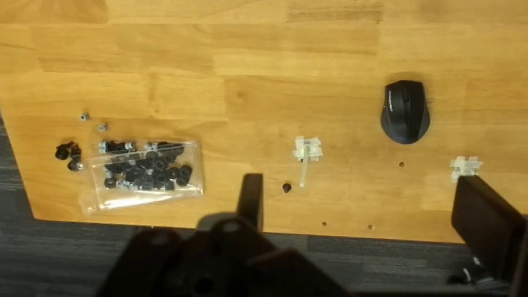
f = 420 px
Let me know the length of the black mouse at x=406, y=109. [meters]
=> 0.098 m.
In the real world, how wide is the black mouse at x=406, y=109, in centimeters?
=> 6.9 cm.
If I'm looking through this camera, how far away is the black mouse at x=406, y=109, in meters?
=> 0.627 m.
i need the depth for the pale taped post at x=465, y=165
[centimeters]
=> 67.7 cm.
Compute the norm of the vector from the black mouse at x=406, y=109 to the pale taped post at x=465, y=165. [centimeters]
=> 14.7 cm.
